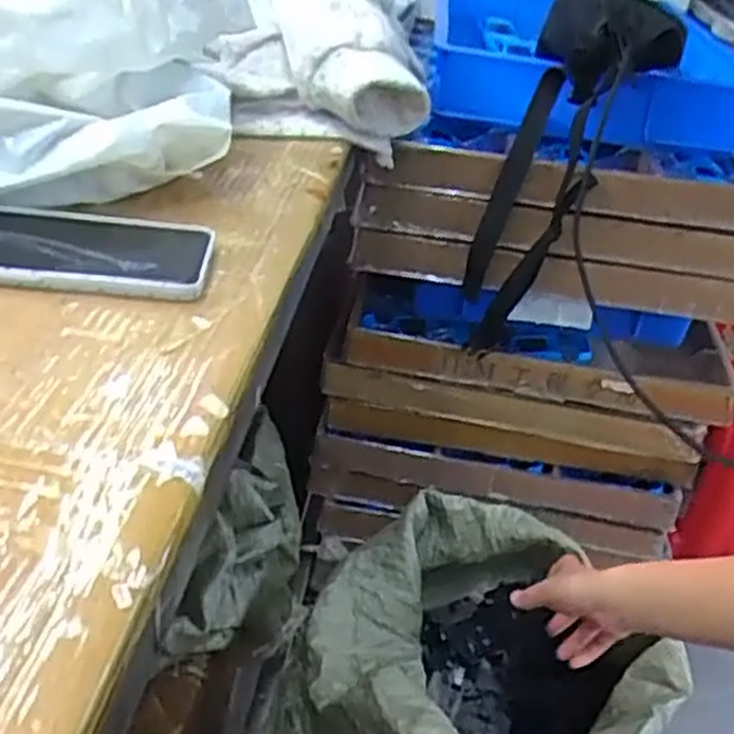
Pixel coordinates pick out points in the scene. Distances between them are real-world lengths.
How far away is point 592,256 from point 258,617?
52.2cm

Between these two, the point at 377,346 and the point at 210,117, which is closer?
the point at 210,117

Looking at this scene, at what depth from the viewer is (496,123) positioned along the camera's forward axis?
0.94 meters

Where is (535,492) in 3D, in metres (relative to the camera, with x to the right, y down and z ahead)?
(0.213, 0.158, 1.036)

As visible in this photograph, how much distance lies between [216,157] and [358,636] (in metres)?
0.46

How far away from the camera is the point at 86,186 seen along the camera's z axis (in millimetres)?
553

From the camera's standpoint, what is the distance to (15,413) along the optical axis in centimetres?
38.5

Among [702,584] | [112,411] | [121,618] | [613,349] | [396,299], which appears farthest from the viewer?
[396,299]

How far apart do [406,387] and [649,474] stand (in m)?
0.32

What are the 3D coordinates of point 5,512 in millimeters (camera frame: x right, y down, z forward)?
(-147, 59, 340)

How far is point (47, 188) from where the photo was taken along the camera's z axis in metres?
0.54

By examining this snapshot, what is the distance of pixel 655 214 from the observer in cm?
84.7

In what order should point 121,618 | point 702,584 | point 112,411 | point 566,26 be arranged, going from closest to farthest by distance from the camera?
point 121,618 < point 112,411 < point 702,584 < point 566,26

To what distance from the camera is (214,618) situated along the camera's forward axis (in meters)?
0.78

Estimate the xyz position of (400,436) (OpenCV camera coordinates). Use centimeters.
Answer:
(4.2, 8.7, 103.4)

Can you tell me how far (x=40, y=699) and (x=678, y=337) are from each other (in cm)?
88.2

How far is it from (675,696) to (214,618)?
1.358 feet

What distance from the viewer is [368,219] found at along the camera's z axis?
0.90 meters

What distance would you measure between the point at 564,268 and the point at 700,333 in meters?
0.23

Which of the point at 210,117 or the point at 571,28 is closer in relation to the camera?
the point at 210,117

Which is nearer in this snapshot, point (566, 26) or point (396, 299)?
point (566, 26)

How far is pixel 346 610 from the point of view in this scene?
2.655ft

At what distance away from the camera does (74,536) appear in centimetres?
33.2
